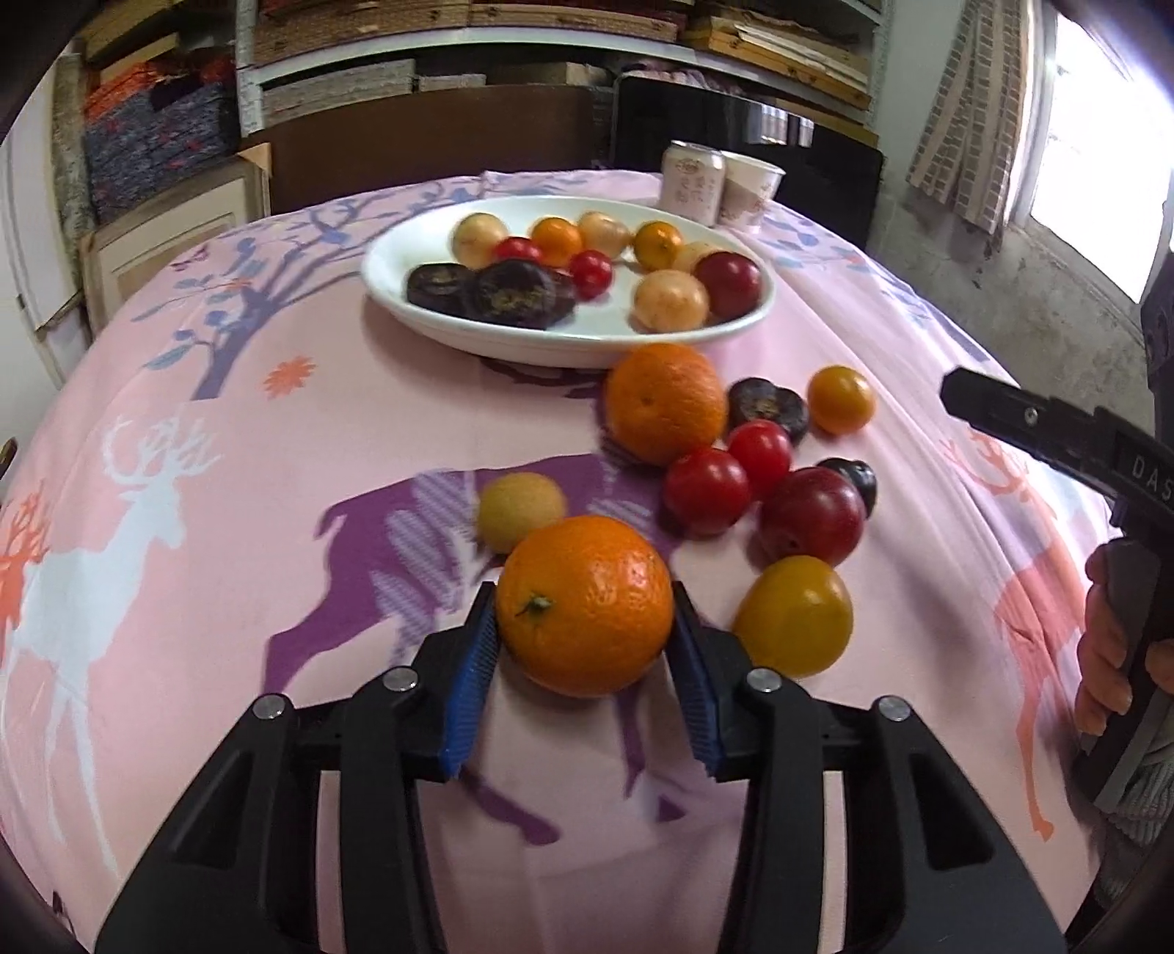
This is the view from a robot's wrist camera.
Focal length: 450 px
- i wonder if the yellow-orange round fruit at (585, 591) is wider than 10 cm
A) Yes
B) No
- B
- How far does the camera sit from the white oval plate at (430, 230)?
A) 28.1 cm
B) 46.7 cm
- A
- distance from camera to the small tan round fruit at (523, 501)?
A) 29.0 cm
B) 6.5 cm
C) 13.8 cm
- C
